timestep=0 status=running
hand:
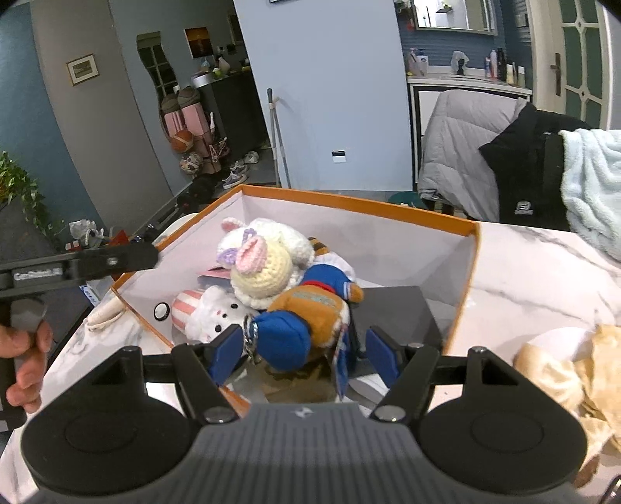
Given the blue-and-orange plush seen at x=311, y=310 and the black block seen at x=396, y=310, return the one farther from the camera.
the black block
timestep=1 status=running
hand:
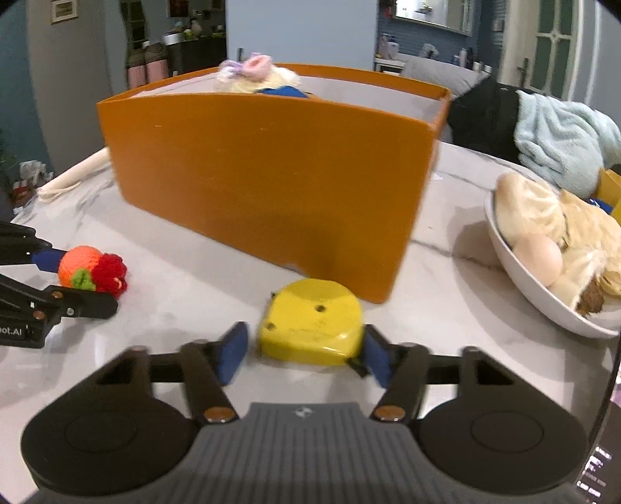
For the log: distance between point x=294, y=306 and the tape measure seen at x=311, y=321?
approximately 0.5 in
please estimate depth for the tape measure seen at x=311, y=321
approximately 5.2 in
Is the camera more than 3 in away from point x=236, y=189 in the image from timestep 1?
yes
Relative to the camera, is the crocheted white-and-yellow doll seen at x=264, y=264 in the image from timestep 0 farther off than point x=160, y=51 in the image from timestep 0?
no
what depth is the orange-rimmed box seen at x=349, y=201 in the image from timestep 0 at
approximately 11.2 in
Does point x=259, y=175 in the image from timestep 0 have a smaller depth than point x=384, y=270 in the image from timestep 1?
no
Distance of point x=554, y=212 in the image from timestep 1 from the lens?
approximately 6.5 in
